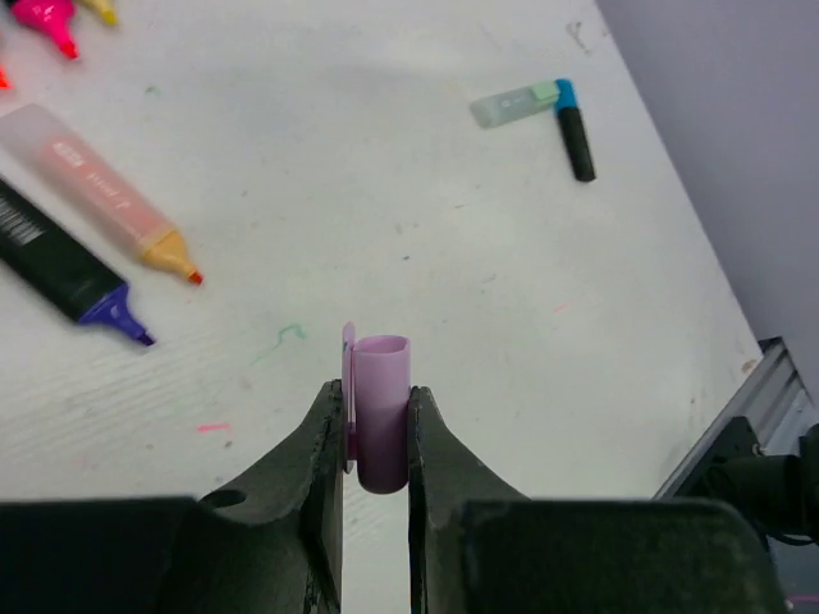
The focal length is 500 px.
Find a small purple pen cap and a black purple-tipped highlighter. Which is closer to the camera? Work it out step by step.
Small purple pen cap: pixel (383, 412), depth ≈ 12.2 cm
Black purple-tipped highlighter: pixel (67, 276), depth ≈ 20.1 cm
Depths: 12.2 < 20.1
Answer: small purple pen cap
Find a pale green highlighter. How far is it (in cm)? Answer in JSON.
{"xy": [512, 105], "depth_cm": 43.3}
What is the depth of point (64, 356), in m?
0.206
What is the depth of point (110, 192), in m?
0.221
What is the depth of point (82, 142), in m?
0.224
